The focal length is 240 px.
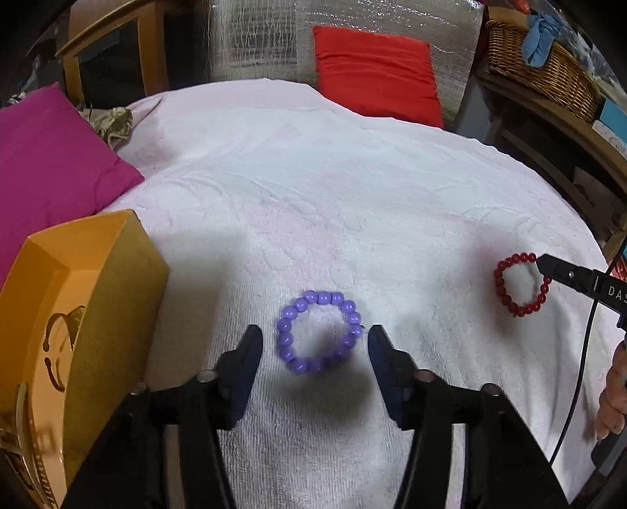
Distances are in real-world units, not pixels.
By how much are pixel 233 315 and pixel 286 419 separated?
0.07 metres

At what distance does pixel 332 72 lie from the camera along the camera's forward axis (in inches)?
20.29

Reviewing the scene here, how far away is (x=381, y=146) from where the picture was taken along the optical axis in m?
0.32

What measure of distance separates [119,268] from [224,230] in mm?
100

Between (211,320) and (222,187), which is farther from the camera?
(222,187)

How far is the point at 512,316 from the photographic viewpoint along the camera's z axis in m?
0.15

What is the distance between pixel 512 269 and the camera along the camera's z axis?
0.18m

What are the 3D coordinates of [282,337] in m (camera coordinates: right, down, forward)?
(-0.018, 0.041, 0.139)

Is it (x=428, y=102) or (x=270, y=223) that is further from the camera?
(x=428, y=102)

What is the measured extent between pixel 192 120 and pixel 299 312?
1.299 ft

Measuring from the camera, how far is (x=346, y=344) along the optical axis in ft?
0.45

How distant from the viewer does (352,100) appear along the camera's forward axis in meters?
0.53

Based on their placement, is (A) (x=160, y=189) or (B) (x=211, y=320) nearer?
(B) (x=211, y=320)

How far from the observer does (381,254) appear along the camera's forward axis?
7.26 inches

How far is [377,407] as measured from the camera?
117 millimetres

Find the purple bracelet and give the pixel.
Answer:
(319,332)

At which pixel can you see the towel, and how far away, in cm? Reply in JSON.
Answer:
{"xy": [353, 204], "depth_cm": 22.0}

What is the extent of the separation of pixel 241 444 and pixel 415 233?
20.6cm

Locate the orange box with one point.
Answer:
[98, 282]

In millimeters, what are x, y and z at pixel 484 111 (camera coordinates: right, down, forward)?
(775, -713, 702)
